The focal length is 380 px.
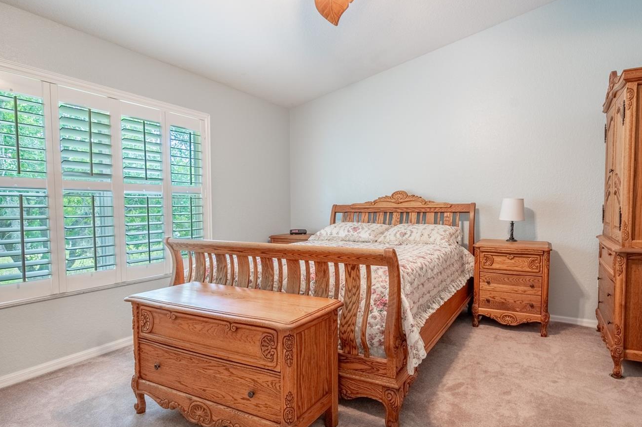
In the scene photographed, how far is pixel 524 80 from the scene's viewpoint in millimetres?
3884

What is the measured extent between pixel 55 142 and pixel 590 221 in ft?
15.2

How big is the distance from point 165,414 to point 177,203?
6.68ft

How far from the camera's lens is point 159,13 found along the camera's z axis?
2830 millimetres

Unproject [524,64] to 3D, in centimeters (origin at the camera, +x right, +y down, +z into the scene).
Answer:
(208, -152, 388)

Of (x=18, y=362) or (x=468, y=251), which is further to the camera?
(x=468, y=251)

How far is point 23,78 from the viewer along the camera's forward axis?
8.47 ft

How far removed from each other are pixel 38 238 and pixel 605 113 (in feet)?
15.7

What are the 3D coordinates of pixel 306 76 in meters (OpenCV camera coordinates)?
(-0.17, -1.60, 4.42)

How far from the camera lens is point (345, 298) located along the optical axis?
2.04 metres

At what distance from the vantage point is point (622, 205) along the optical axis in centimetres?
256

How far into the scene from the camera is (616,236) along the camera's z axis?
2.69 metres

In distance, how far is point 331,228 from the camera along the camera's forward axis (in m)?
4.32

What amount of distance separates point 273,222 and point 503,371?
3.19m

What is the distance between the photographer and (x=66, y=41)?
2.82 m

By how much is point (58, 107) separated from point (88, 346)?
1.84m

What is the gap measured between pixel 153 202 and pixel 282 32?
75.6 inches

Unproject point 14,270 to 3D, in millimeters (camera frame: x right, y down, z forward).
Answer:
(-2065, 388, 2522)

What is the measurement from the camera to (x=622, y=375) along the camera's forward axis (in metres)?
2.58

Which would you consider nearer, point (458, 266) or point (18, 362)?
point (18, 362)

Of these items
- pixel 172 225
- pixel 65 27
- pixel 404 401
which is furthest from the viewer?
pixel 172 225

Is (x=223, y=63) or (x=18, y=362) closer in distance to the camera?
(x=18, y=362)

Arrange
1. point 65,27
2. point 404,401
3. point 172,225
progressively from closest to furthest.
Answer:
point 404,401
point 65,27
point 172,225
